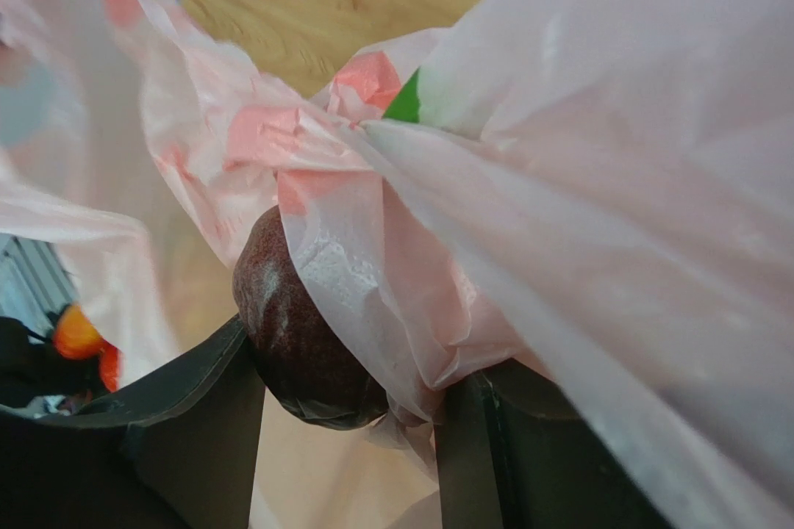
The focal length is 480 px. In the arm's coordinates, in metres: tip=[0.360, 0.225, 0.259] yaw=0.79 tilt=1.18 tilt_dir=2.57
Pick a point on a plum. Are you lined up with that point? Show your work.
Plum: at (291, 330)
Spot straight below the gripper: (343, 317)
Gap right in the image ≈ 0.010 m, ignoring height (the point only appears left of the landing spot because of the viewpoint)
Gap up in the image ≈ -0.009 m
Image right, in the arm's axes = (cos(yaw), sin(yaw)) = (cos(0.79), sin(0.79)) = (0.704, 0.710)
Image up, in the arm's axes = (-sin(yaw), cos(yaw)) = (-0.710, 0.704)
Move = gap right · image right + gap up · image up = 0.010 · (0.704, 0.710) + (-0.009) · (-0.710, 0.704) = (0.013, 0.001) m
Goal = tip + move = (0.360, 0.225) + (0.013, 0.001) = (0.373, 0.226) m
Distance to move = √(0.013² + 0.001²) = 0.013 m
Lined up (within 0.02 m)? 0.013 < 0.02, so yes
